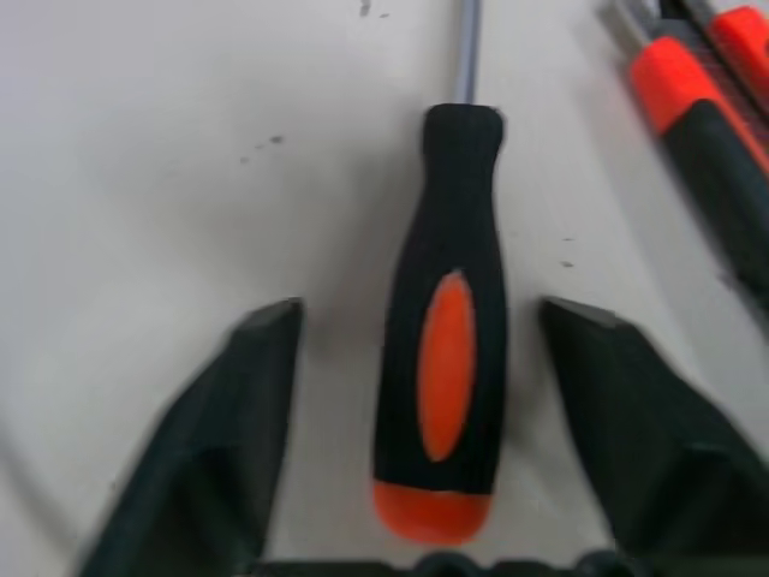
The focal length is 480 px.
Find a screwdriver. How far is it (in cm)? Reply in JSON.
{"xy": [441, 349], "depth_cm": 8.3}
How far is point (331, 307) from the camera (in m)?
0.097
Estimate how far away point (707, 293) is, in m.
0.099
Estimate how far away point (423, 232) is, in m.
0.094
